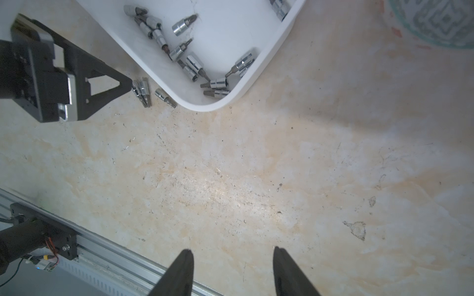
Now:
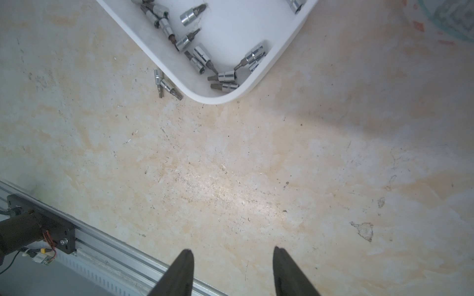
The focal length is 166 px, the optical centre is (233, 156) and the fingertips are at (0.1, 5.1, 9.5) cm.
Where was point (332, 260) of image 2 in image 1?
[327, 260]
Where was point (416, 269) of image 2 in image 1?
[409, 266]
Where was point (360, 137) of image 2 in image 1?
[349, 138]
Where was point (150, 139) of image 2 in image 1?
[147, 146]
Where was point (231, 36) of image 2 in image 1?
[222, 45]
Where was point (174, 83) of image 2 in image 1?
[167, 93]
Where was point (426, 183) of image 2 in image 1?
[415, 181]
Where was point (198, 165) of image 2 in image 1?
[194, 170]
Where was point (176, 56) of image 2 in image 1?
[170, 65]
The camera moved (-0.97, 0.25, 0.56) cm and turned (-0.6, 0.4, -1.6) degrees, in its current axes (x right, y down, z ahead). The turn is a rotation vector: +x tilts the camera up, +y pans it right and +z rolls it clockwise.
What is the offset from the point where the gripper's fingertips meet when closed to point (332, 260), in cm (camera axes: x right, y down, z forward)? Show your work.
In image 1: (327, 260)
Lens distortion: small
With the camera's turn undone = (327, 260) rotated by (0.6, -0.4, 1.6) degrees = (322, 260)
Parallax in x = 322 - 332 = -10 px
Pixels from centre = 322 - 233 = 89 px
Depth = (focal length × move right - pixels from centre × move ahead) / parallax = (166 × (-0.97) - 89 × 0.56) / (-10) = (-161.02 - 49.84) / (-10) = -210.86 / (-10) = 21.1 cm
Right of the camera ≈ 12.5 cm
Down from the camera ≈ 12.3 cm
Offset = (right, down, depth) - fingertips = (12.5, 12.3, 21.1) - (0.1, 5.1, 9.5) = (12.4, 7.2, 11.6) cm
Between the fingers? no
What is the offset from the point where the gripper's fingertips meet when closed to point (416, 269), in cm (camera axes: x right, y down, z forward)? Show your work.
In image 1: (409, 266)
Lens distortion: small
With the camera's turn undone = (409, 266) rotated by (0.6, -0.4, 1.6) degrees = (402, 268)
Parallax in x = 402 - 416 = -14 px
Pixels from centre = 402 - 233 = 169 px
Depth = (focal length × move right - pixels from centre × move ahead) / parallax = (166 × (-0.97) - 169 × 0.56) / (-14) = (-161.02 - 94.64) / (-14) = -255.66 / (-14) = 18.3 cm
Right of the camera ≈ 20.2 cm
Down from the camera ≈ 11.6 cm
Offset = (right, down, depth) - fingertips = (20.2, 11.6, 18.3) - (0.1, 5.1, 9.5) = (20.1, 6.5, 8.8) cm
Between the fingers? no
